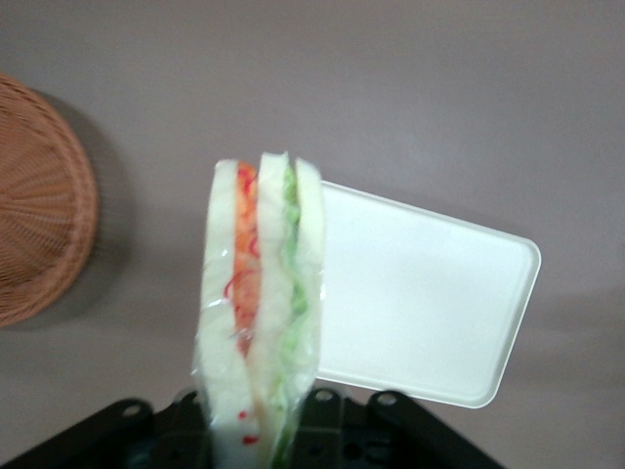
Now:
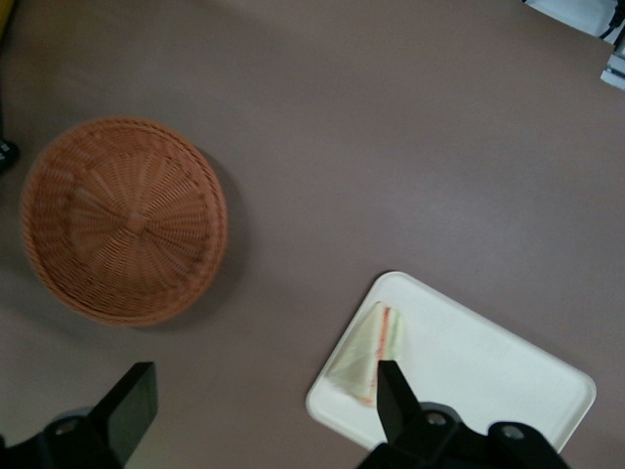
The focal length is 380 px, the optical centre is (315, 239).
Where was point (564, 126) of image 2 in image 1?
out of view
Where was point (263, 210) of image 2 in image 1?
[137, 147]
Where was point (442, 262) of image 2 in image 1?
[358, 158]
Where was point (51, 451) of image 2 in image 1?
on the gripper
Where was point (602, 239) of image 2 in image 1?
[513, 94]
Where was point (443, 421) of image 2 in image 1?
on the gripper
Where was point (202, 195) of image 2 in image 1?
[53, 145]
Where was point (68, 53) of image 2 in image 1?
out of view
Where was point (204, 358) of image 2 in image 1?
[119, 338]
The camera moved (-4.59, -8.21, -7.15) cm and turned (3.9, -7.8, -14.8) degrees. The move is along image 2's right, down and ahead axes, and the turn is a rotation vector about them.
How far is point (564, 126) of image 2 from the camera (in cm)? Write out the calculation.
Match in image 1: out of view, so can't triangulate
Depth ≈ 54.8 cm
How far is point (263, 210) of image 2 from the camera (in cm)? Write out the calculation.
Match in image 1: (137, 147)
Lens distortion: small
With the camera's turn undone = (137, 147) rotated by (-3.9, 7.8, 14.8) degrees = (222, 144)
Shift in y = 144 - 210 = -66 px
Pixels from centre = 144 - 239 = -95 px
Depth = (focal length · move down - pixels from centre · move ahead) / shift = (380 · (-8.21) - (-95) · (-7.15)) / (-66) = (-3119.8 - 679.25) / (-66) = -3799.05 / (-66) = 57.6 cm
